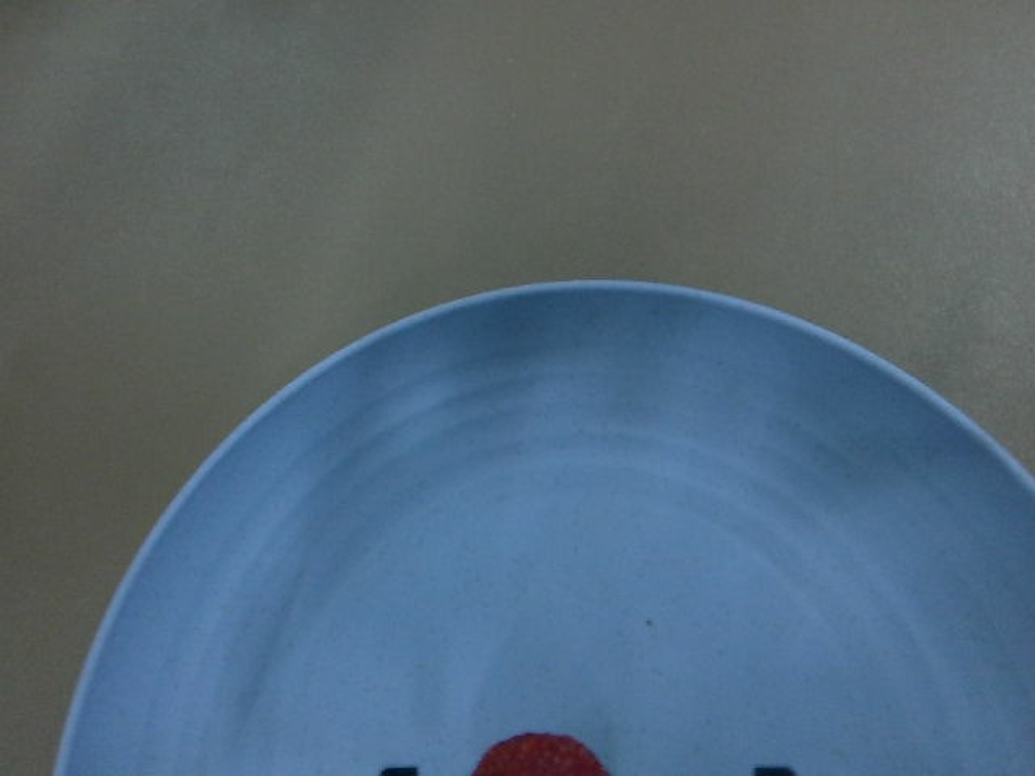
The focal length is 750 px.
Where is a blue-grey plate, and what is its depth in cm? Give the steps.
Position in the image: (655, 524)
Edge pixels: (546, 285), (546, 729)
Size in pixels = 729 - 285 = 444 px
Real size ≈ 10.4 cm
Depth = focal length * real size / size in pixels = 750 * 10.4 / 444 = 17.6 cm
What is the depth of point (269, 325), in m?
0.232
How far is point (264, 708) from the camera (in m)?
0.179
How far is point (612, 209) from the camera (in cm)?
22.4
